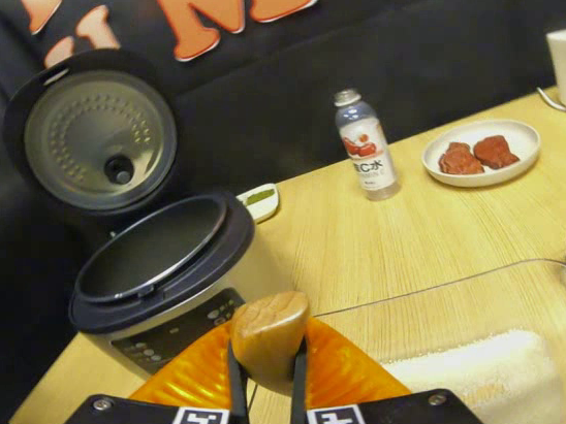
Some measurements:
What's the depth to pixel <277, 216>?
65.6cm
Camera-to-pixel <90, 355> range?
46.9cm
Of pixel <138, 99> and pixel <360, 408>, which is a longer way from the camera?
Pixel <138, 99>
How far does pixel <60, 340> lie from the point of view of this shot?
72.1cm
